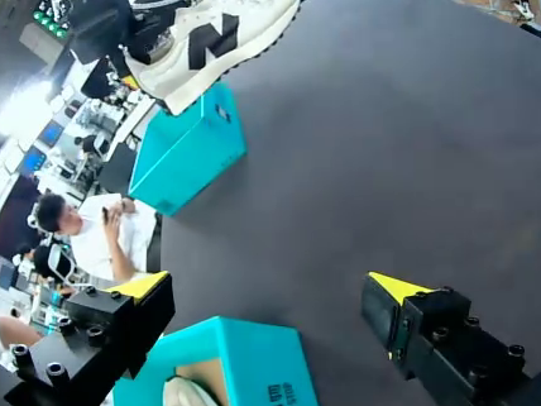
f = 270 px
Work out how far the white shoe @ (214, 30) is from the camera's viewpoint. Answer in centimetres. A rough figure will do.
31 cm
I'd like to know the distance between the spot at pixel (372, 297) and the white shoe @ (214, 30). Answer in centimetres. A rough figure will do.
36 cm
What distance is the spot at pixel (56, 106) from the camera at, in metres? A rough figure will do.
4.64 m
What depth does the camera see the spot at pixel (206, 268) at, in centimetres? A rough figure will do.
52 cm
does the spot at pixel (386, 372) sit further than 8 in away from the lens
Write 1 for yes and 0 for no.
1
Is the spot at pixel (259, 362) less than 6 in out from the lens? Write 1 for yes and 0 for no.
0
